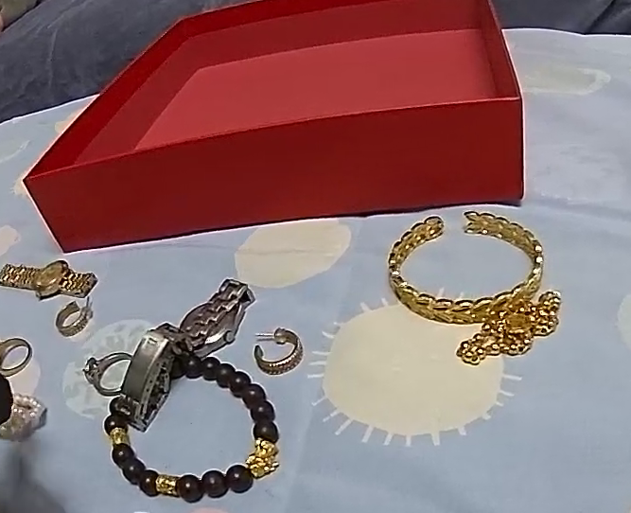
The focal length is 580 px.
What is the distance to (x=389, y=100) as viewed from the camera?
34.1 centimetres

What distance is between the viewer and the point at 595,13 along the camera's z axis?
73.7 cm

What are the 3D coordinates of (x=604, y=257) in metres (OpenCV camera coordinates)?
(0.111, -0.002, 0.207)

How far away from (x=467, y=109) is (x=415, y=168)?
0.114 ft

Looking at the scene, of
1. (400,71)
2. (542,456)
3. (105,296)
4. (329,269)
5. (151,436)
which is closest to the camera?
(542,456)

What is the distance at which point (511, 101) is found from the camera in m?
0.211

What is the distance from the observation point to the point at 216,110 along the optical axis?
0.391 metres

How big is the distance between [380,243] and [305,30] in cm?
26.6

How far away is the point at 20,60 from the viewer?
1.000 meters

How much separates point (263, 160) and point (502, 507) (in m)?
0.168

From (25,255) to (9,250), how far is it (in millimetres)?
20

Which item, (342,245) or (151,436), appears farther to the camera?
(342,245)

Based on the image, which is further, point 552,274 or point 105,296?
point 105,296

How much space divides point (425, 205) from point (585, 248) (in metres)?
0.071

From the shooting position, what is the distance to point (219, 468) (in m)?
0.174

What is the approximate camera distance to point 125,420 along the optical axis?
0.195 m

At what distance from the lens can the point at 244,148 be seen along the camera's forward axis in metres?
0.244

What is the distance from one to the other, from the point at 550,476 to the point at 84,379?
0.584ft

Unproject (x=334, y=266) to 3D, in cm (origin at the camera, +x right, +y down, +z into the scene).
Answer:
(0.8, 0.4, 23.7)

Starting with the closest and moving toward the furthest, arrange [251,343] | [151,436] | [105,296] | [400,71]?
1. [151,436]
2. [251,343]
3. [105,296]
4. [400,71]

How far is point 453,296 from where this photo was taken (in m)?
0.209

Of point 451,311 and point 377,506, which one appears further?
point 451,311

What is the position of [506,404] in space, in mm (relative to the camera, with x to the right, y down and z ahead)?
(58, 45, 168)
